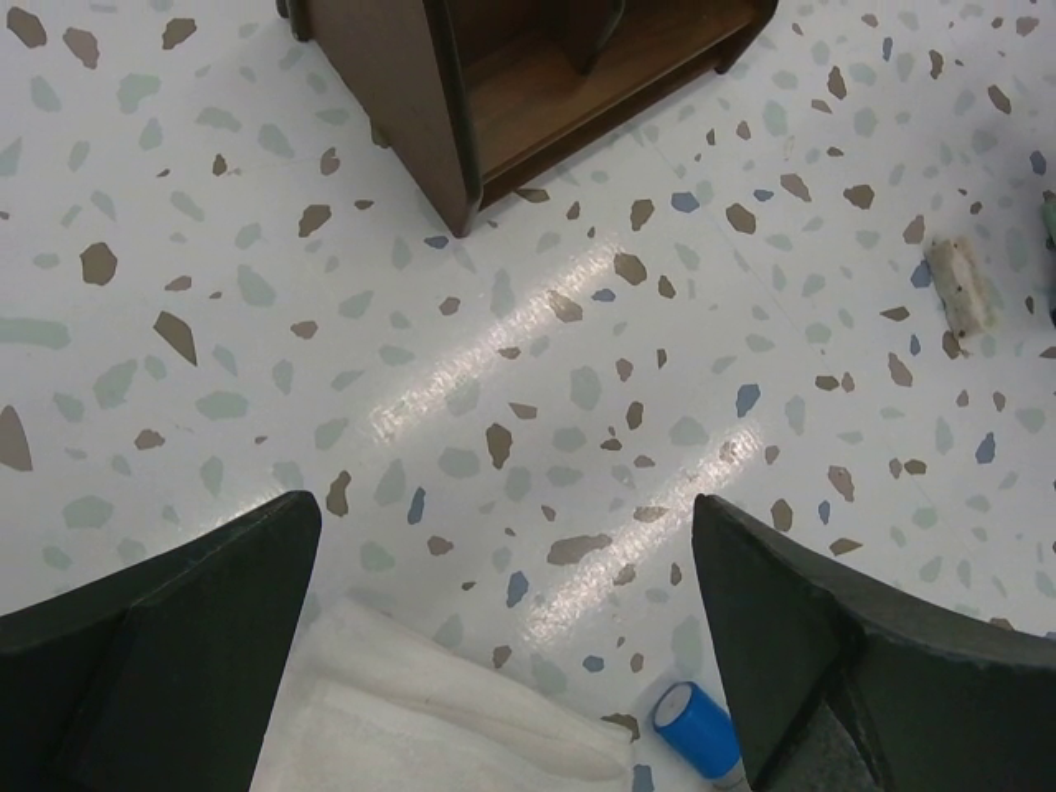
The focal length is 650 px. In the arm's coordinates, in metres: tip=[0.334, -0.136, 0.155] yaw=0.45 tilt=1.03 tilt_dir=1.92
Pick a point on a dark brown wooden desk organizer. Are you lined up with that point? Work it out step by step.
Dark brown wooden desk organizer: pixel (482, 89)
Spot straight below the gripper: (460, 511)
Gap right in the image ≈ 0.002 m
Gap up in the image ≈ 0.176 m
Image right, in the arm's axes = (cos(yaw), sin(yaw)) = (cos(0.45), sin(0.45)) = (0.900, 0.435)
Image up, in the arm's axes = (-sin(yaw), cos(yaw)) = (-0.435, 0.900)
Move = gap right × image right + gap up × image up = 0.002 × (0.900, 0.435) + 0.176 × (-0.435, 0.900) = (-0.075, 0.159) m
New position = tip + move = (0.334, -0.136) + (-0.075, 0.159) = (0.259, 0.023) m
Distance to move = √((-0.075)² + 0.159²) = 0.176 m
Lined up (within 0.02 m)? 0.176 ≥ 0.02, so no
